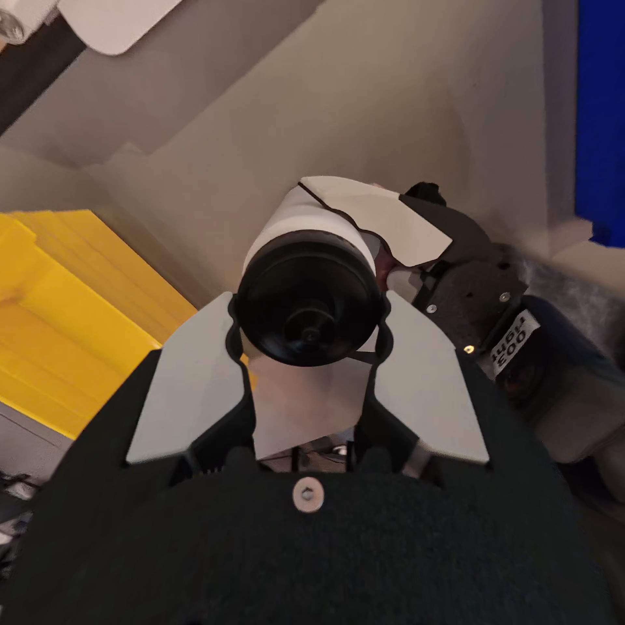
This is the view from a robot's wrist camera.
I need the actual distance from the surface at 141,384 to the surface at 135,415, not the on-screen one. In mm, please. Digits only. 11
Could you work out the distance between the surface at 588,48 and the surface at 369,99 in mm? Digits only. 179
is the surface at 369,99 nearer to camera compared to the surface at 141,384 no
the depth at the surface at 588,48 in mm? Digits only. 218
